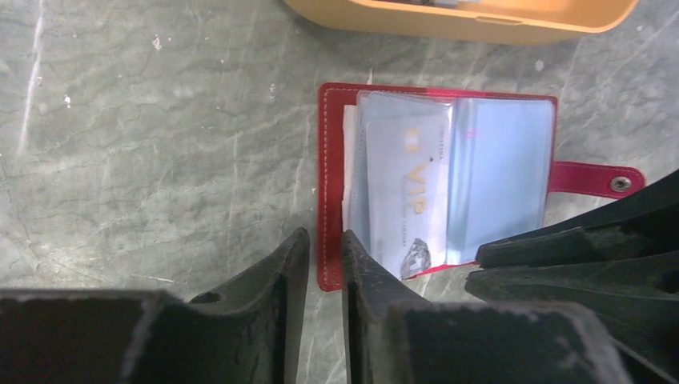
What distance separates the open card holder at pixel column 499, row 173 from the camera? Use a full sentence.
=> The open card holder at pixel column 499, row 173 sits 20.1 centimetres from the camera.
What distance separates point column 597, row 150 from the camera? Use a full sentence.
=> Point column 597, row 150 sits 24.6 centimetres from the camera.
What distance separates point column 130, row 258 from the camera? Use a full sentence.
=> Point column 130, row 258 sits 14.4 centimetres from the camera.
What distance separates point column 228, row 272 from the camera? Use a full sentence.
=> Point column 228, row 272 sits 16.1 centimetres from the camera.
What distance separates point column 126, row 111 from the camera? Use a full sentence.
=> Point column 126, row 111 sits 13.4 centimetres from the camera.
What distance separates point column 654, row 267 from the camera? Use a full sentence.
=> Point column 654, row 267 sits 11.5 centimetres from the camera.
